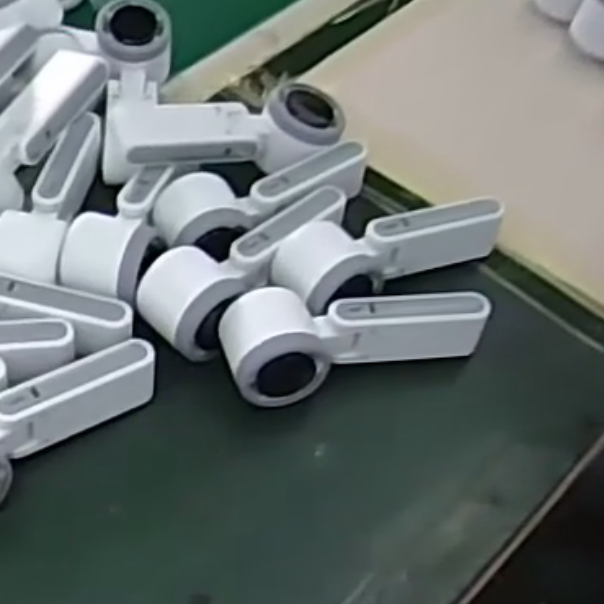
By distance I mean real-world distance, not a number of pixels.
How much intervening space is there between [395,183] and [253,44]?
0.191 metres

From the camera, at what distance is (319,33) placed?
890mm

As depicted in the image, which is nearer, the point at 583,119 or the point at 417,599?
the point at 417,599

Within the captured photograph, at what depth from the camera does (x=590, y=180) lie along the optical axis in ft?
2.748

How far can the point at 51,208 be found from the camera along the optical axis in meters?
0.672

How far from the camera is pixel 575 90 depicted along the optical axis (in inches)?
34.10

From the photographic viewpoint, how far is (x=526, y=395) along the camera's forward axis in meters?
0.668

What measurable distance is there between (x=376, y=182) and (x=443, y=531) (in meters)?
0.302

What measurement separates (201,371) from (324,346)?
8.0 centimetres

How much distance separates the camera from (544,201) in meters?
0.835

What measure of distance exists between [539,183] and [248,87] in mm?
246

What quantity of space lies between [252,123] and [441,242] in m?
0.160

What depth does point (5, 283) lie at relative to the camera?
0.621 m

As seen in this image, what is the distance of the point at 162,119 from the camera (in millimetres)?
717

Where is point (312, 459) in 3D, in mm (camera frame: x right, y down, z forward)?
(6, 95, 610)

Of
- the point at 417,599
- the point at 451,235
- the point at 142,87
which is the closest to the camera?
the point at 417,599

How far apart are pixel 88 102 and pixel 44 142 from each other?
2.25 inches

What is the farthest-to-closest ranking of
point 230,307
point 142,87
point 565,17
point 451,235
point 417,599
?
point 565,17 → point 142,87 → point 451,235 → point 230,307 → point 417,599

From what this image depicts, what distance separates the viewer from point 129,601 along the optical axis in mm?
541

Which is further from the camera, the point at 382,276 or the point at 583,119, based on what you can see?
the point at 583,119

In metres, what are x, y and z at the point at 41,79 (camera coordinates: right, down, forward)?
(-0.187, -0.159, 0.728)

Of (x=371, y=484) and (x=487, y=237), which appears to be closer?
(x=371, y=484)

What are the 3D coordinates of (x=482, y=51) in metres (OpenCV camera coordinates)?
(0.153, -0.213, 0.903)
